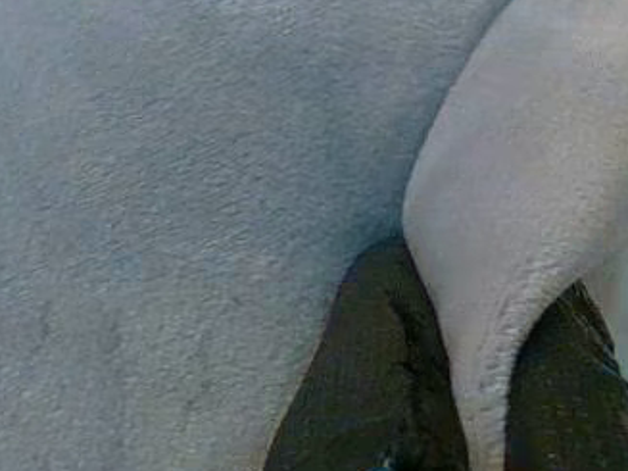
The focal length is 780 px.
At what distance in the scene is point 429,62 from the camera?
9.8 centimetres

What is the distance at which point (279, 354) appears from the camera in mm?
90

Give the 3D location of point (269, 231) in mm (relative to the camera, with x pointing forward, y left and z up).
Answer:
(95, 5, 0)

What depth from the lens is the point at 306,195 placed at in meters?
0.10

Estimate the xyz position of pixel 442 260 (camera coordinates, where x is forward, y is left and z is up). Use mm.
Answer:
(79, -13, -3)

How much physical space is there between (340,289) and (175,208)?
2.2 centimetres

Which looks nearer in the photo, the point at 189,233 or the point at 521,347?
the point at 521,347

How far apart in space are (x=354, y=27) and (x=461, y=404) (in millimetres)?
52

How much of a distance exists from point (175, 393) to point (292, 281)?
0.73 inches

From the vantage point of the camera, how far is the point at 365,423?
0.207ft

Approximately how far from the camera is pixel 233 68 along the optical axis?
97 millimetres

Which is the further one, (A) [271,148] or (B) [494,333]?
(A) [271,148]

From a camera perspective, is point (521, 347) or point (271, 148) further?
point (271, 148)

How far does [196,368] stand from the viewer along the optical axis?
0.289ft

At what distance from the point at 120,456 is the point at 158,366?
1.0 centimetres

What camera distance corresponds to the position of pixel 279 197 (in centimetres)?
9.6

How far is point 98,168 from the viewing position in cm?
9.4

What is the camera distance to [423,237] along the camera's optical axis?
3.32 inches

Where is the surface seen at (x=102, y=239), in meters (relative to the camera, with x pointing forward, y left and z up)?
(0.092, 0.024, 0.000)

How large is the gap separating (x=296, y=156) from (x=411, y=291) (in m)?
0.03
